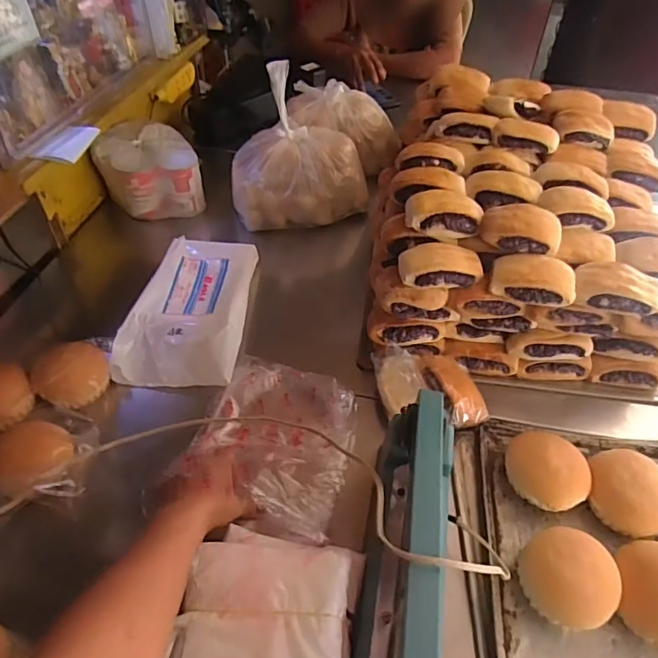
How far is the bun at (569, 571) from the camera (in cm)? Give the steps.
Edges: (518, 579), (621, 579)
Actual span ≈ 10.3 cm
Apparent span = 621 - 518 = 103 px
Focal length ≈ 510 px
Distance from the camera = focal length · actual span / apparent span = 510 · 10.3 / 103 = 51.0 cm
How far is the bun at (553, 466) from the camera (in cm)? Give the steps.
Edges: (505, 471), (590, 471)
Actual span ≈ 9.8 cm
Apparent span = 590 - 505 = 85 px
Distance from the camera = focal length · actual span / apparent span = 510 · 9.8 / 85 = 58.8 cm
